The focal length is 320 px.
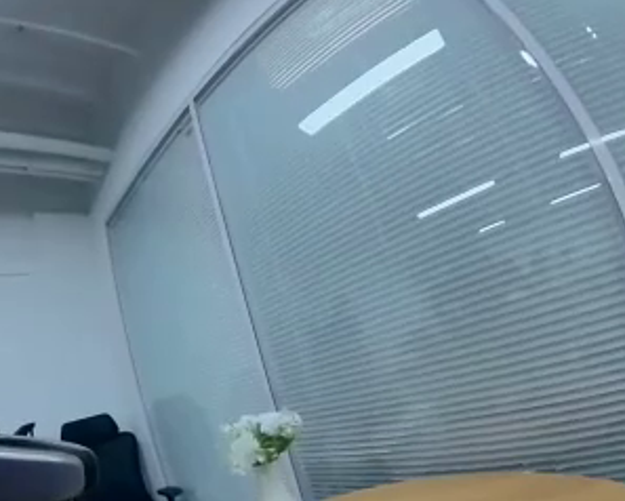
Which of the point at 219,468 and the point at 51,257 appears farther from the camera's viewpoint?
the point at 51,257

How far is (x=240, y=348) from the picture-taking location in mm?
1124

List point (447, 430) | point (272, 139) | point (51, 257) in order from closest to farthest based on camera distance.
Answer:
1. point (447, 430)
2. point (272, 139)
3. point (51, 257)

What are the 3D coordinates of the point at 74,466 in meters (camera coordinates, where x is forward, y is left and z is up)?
(0.112, 0.125, -0.102)

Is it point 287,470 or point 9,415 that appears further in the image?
point 9,415

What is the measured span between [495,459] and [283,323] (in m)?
0.739

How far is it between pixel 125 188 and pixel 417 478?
198.6cm

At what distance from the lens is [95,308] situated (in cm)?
183.5

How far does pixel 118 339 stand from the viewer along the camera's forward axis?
5.673 feet

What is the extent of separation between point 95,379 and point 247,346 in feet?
4.199

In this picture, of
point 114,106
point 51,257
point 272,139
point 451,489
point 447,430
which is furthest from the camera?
point 114,106

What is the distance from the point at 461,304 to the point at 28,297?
89.29 inches

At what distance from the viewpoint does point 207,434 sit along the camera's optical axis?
1.211 m

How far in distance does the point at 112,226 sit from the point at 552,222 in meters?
2.176

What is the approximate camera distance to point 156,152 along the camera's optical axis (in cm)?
160.1

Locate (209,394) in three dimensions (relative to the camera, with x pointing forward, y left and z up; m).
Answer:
(1.213, 0.445, -0.597)

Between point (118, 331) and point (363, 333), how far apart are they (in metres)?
1.620

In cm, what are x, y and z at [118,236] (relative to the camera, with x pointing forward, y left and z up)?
(181.6, 117.3, 14.1)

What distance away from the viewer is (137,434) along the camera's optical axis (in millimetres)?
1553

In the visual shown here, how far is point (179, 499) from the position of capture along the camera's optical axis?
1321mm

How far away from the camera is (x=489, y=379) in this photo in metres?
0.653

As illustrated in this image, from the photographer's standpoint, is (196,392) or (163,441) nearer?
(196,392)

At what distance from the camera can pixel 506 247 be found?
0.687 meters
